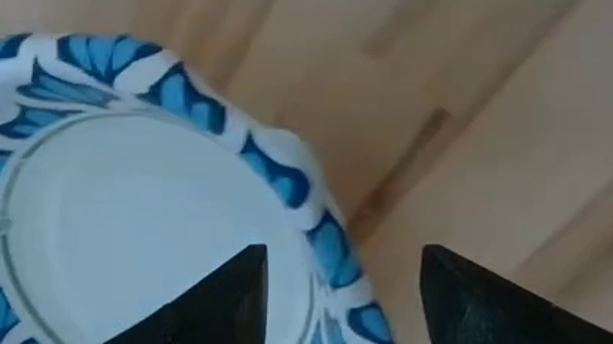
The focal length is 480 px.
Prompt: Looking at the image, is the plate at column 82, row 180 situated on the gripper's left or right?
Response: left

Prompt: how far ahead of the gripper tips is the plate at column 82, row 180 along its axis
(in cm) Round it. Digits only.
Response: 8

